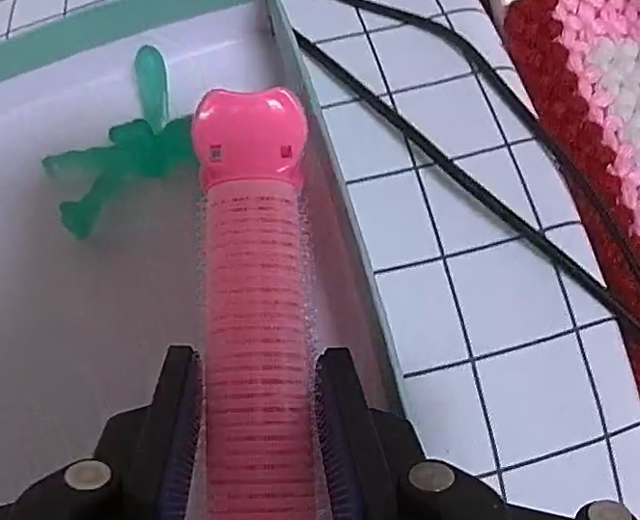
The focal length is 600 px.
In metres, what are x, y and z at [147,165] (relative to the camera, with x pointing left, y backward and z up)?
(0.050, -0.166, 0.027)

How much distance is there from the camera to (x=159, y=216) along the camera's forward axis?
6.62 inches

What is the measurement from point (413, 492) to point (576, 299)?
3.49 inches

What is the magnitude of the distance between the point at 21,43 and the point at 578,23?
0.196 m

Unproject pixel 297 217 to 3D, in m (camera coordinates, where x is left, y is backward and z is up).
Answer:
(0.005, -0.135, 0.010)

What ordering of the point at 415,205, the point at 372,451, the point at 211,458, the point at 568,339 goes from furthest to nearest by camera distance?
1. the point at 415,205
2. the point at 568,339
3. the point at 211,458
4. the point at 372,451

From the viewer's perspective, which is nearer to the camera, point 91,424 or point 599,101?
point 91,424

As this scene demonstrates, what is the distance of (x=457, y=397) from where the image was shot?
142 millimetres

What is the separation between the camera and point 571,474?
130mm

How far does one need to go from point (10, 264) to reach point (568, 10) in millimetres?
207

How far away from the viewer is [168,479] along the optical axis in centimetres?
8.2

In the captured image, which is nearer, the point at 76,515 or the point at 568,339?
the point at 76,515

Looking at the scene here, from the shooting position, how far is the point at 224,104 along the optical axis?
0.445ft

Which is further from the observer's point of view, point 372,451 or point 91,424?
point 91,424

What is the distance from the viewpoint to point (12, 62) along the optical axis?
0.589ft

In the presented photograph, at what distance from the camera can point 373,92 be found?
182 millimetres

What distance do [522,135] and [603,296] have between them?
0.055 meters

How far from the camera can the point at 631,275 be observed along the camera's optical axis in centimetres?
15.3

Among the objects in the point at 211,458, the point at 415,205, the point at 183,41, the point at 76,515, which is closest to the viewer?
the point at 76,515

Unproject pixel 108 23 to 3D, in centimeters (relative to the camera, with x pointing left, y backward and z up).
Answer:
(7.0, -17.8, 7.9)

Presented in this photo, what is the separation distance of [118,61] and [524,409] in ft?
0.554

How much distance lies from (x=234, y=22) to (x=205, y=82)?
0.076 feet

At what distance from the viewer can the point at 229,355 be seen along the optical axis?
118 mm
